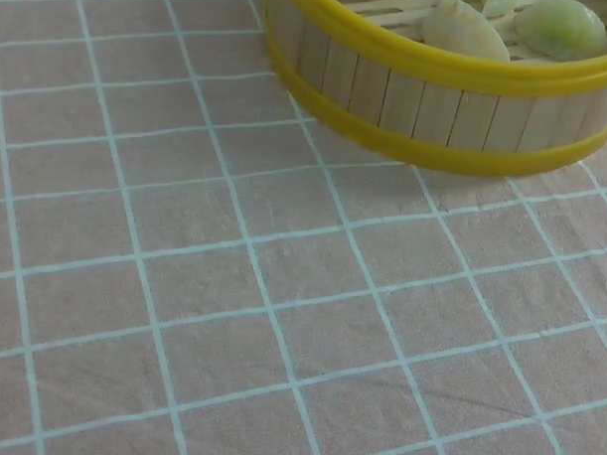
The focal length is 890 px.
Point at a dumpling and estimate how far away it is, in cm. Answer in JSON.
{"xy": [559, 28], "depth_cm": 51.3}
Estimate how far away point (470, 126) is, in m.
0.458
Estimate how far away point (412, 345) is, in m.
0.397
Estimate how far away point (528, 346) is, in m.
0.411
